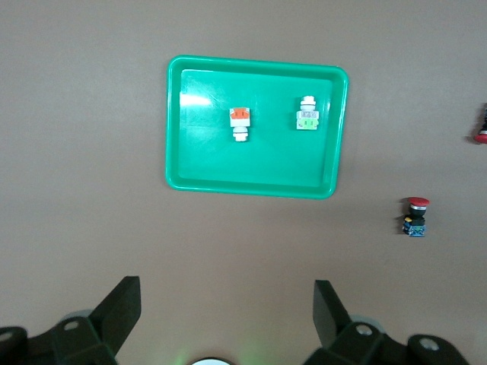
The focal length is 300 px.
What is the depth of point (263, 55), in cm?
56.0
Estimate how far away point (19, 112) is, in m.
0.571
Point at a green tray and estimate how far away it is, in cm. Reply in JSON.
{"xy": [286, 161], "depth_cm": 60.1}
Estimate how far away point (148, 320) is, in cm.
66.8
